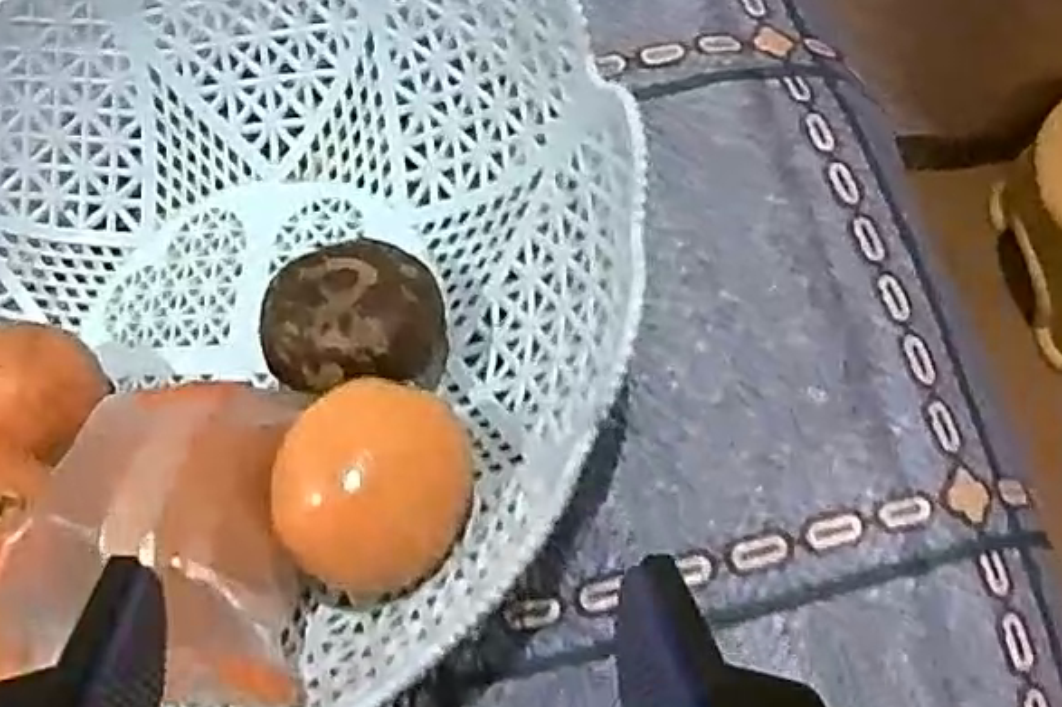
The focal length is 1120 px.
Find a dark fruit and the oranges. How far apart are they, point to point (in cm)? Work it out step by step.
Dark fruit: at (353, 317), depth ≈ 23.4 cm
Oranges: at (371, 489), depth ≈ 20.0 cm
Difference in the image plane ≈ 3.1 cm
Depth difference = 23.4 - 20.0 = 3.4 cm
Total distance = sqrt(difference in the image plane^2 + depth difference^2) = sqrt(3.1^2 + 3.4^2) = 4.6 cm
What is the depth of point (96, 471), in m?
0.211
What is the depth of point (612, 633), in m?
0.212
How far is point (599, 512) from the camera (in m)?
0.224
